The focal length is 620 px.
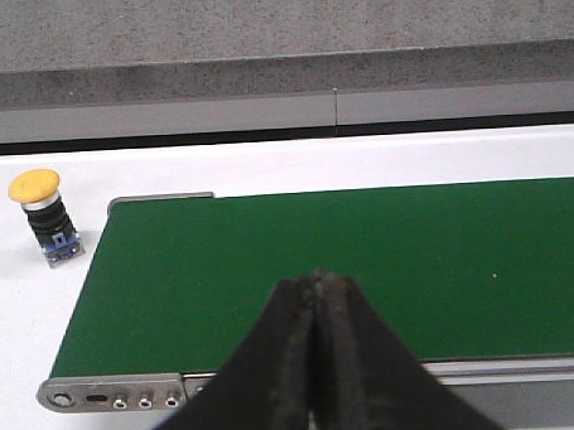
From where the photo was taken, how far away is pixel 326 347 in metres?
0.098

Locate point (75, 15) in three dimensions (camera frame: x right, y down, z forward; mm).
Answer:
(-227, -214, 664)

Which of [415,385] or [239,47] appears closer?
[415,385]

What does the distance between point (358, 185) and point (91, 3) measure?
374 mm

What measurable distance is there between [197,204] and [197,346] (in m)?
0.124

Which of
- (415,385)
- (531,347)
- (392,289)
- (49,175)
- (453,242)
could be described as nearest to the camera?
(415,385)

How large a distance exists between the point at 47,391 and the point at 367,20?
43.3 cm

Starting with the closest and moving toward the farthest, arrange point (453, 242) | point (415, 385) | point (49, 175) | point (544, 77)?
point (415, 385)
point (453, 242)
point (49, 175)
point (544, 77)

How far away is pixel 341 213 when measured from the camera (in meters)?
0.434

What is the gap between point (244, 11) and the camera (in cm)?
63.8

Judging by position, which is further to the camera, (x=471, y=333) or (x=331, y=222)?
(x=331, y=222)

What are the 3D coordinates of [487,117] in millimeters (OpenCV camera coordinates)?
(201, -97, 608)

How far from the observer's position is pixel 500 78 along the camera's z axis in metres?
0.572

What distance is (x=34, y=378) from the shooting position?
43.8cm

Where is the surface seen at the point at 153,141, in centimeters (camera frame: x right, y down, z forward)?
(-13.8, -7.6, 64.1)

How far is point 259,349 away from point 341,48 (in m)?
0.507

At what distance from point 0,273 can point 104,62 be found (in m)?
0.208

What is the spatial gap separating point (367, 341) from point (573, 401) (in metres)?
0.356

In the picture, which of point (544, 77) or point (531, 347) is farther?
point (544, 77)

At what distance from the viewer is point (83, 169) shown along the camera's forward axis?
2.027 ft

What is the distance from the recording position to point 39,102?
606 millimetres

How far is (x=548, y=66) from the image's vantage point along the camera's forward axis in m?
0.559

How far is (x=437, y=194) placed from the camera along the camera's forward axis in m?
0.438
